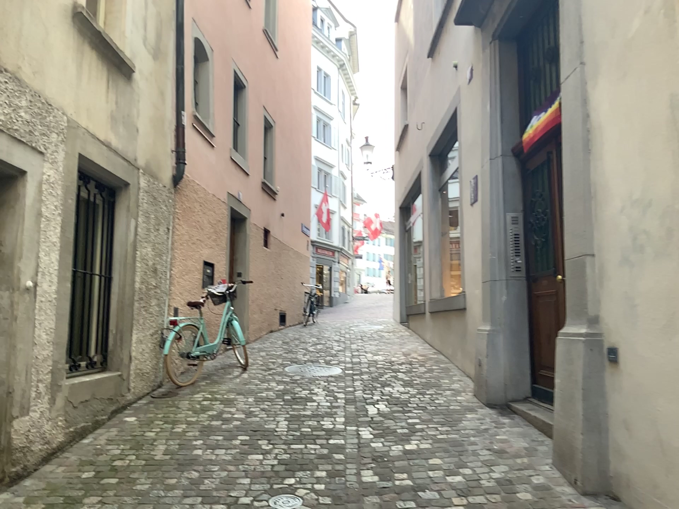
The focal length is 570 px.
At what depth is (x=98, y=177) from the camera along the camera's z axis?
4613mm

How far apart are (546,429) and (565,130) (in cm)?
219

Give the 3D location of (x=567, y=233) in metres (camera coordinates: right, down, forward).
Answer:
(1.46, -0.13, 3.52)

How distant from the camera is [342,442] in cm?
410

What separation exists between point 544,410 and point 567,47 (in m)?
2.74

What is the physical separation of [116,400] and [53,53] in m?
2.84

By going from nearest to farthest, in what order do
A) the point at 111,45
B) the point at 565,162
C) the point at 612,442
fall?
the point at 612,442 → the point at 565,162 → the point at 111,45

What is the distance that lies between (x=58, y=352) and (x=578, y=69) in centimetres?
389

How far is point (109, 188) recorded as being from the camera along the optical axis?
4.82m

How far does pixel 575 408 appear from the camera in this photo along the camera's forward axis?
3.18 meters

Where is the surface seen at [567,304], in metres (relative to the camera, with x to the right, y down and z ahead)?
(1.45, 0.31, 3.51)

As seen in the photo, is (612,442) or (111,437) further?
(111,437)

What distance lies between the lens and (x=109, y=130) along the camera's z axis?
469 cm

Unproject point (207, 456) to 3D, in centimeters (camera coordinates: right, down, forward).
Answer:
(-86, 137, 384)

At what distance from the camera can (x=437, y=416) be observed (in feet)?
15.4

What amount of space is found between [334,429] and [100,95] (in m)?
3.24

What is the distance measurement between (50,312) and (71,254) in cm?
55

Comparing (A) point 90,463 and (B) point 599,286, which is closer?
(B) point 599,286

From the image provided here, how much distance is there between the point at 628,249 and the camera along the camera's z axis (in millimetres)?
2916

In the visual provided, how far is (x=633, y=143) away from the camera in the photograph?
9.39 feet

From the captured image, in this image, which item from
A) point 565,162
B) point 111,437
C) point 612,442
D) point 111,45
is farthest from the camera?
point 111,45

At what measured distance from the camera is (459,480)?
3.31m

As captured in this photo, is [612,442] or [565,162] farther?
[565,162]
